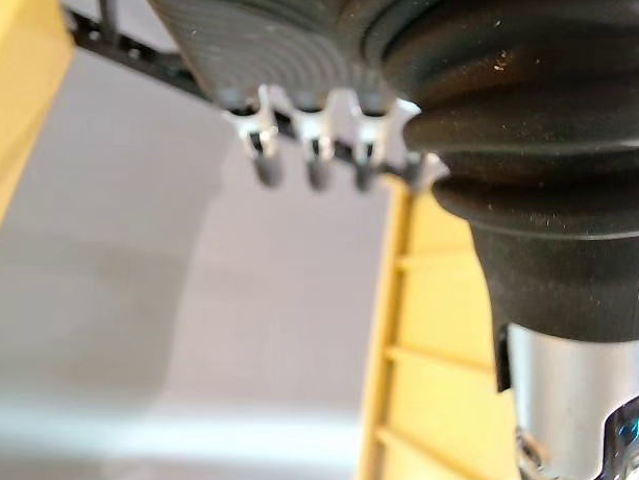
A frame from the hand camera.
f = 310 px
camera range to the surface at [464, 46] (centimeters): 5.4
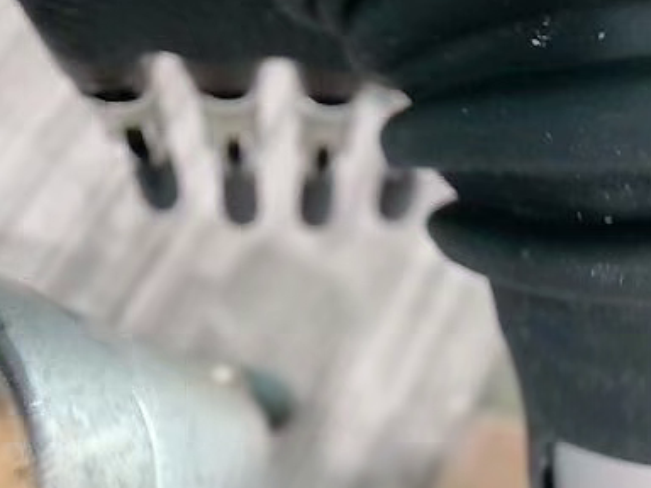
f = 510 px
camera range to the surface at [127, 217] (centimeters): 49.0
